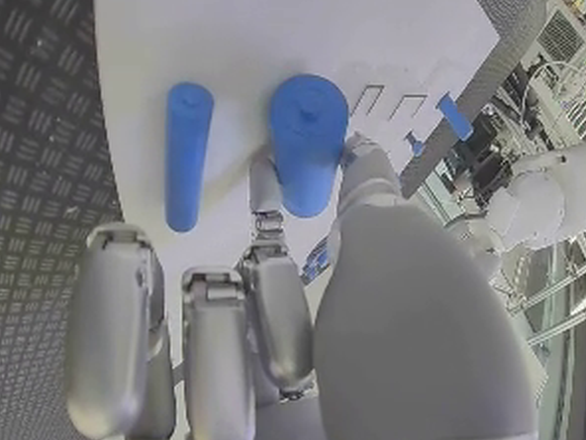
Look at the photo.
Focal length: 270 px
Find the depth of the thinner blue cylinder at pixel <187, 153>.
about 7.6cm
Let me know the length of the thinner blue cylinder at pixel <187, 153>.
about 5.0cm
